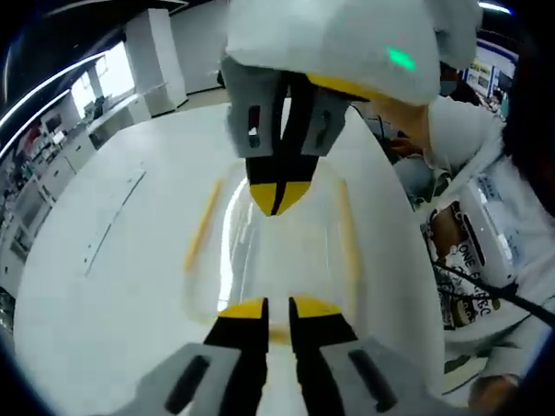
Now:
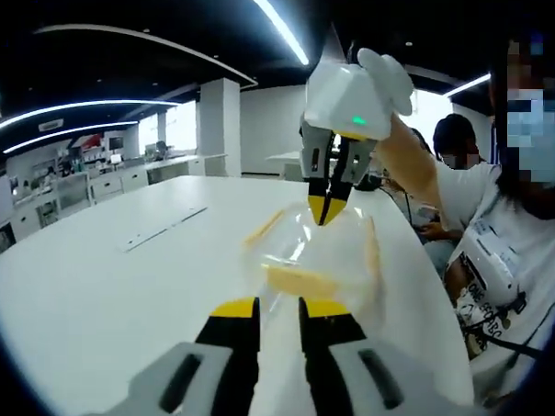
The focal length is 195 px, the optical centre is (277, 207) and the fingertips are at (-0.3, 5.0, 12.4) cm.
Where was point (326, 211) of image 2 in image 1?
[280, 200]
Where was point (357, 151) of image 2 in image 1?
[328, 107]
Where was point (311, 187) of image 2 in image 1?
[253, 173]
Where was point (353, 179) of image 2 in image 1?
[320, 148]
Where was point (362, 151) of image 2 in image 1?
[336, 107]
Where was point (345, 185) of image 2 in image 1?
[307, 159]
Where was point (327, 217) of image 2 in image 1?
[282, 204]
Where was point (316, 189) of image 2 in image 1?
[261, 175]
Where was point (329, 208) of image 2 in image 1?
[284, 195]
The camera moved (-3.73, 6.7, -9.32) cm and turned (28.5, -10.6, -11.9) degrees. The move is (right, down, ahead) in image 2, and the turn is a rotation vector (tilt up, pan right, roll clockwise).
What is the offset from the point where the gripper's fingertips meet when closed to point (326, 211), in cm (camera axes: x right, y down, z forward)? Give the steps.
Same point in image 1: (280, 200)
Lens distortion: small
With the camera's turn undone = (280, 200) rotated by (-28.5, 10.6, 11.9) degrees = (310, 310)
Disparity in y = 310 - 211 = 99 px
Pixels from centre = 310 - 207 = 103 px
Depth = (focal length * move down - pixels from centre * move ahead) / disparity = (195 * 6.7 - 103 * (-9.32)) / 99 = (1306.5 - (-959.96)) / 99 = 2266.46 / 99 = 22.9 cm
Right of the camera: about 6.0 cm
Down from the camera: about 0.5 cm
Offset = (right, down, depth) - fingertips = (6.0, 0.5, 22.9) - (-0.3, 5.0, 12.4) = (6.3, -4.5, 10.5) cm
Between the fingers? no
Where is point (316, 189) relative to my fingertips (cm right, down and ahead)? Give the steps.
Same point in image 1: (261, 175)
Lens distortion: small
With the camera's turn undone = (261, 175) rotated by (-28.5, 10.6, 11.9) degrees = (294, 276)
Disparity in y = 276 - 189 = 87 px
Pixels from centre = 276 - 207 = 69 px
Depth = (focal length * move down - pixels from centre * move ahead) / disparity = (195 * 6.7 - 69 * (-9.32)) / 87 = (1306.5 - (-643.08)) / 87 = 1949.58 / 87 = 22.4 cm
Right of the camera = (x - centre x) * depth / focal length = (316 - 277) * 22.4 / 195 = 4.5 cm
Down from the camera = (y - centre y) * depth / focal length = (189 - 207) * 22.4 / 195 = -2.1 cm
Offset = (right, down, depth) - fingertips = (4.5, -2.1, 22.4) - (-0.3, 5.0, 12.4) = (4.8, -7.1, 10.0) cm
Between the fingers? no
